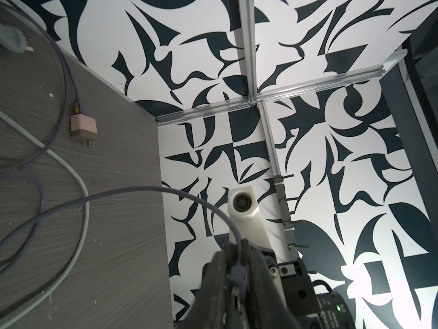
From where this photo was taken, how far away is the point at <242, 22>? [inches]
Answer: It's roughly 16.5 in from the lens.
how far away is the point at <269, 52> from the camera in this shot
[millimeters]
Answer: It's roughly 537 mm from the lens.
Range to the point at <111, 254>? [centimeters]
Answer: Approximately 45.6 cm.
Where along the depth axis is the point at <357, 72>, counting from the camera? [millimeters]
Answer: Around 680 mm.
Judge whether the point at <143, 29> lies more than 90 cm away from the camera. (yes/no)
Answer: No
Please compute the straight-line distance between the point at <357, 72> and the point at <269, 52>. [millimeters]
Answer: roughly 425 mm
